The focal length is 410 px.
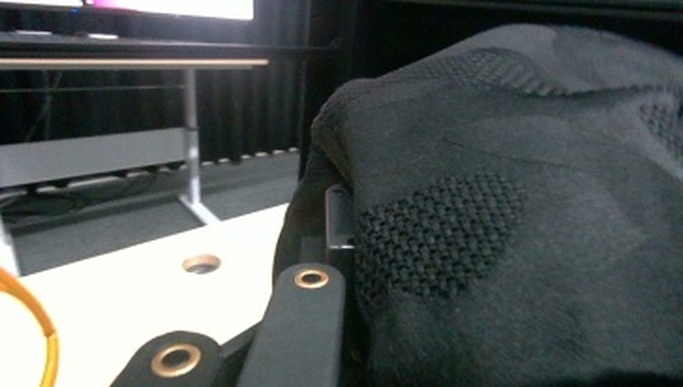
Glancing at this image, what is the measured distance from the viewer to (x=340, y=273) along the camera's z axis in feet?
0.260

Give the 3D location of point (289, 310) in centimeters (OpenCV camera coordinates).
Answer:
(-0.9, 2.0, 6.9)

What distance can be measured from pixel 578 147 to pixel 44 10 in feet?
5.591

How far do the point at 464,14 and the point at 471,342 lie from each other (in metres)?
1.231

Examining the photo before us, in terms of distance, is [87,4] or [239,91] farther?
[239,91]

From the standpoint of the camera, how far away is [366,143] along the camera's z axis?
0.305 feet

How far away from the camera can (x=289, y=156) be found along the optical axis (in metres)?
2.774

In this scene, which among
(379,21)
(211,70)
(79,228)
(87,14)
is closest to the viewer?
(379,21)

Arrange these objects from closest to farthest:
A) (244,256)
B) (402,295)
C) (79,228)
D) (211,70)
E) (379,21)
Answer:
(402,295)
(244,256)
(379,21)
(79,228)
(211,70)

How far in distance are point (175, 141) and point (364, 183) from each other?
1.895m

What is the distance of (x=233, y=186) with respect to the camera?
7.283ft

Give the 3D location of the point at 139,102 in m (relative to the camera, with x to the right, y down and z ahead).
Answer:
(-0.915, -0.413, 1.815)

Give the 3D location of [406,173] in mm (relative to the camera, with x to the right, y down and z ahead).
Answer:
(13, -4, 83)

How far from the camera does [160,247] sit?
0.538 metres

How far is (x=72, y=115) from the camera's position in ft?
5.437

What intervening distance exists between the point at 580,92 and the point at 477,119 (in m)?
0.023

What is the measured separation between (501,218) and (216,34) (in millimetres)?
2185

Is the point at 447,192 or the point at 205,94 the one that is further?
the point at 205,94

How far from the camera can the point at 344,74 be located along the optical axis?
4.442 ft

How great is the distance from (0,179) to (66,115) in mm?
376

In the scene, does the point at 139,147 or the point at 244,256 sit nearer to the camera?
the point at 244,256

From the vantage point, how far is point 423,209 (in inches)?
2.99

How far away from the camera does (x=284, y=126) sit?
2662 mm
